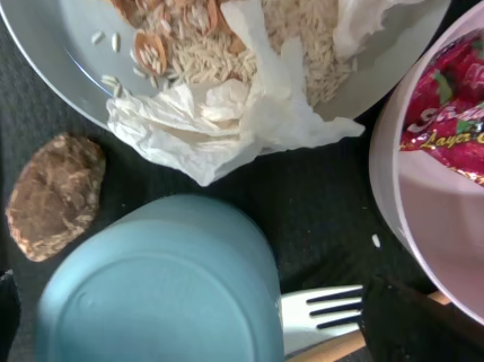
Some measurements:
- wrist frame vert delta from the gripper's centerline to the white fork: 6.5 centimetres down
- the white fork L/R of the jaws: Right
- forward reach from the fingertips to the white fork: 4.2 centimetres
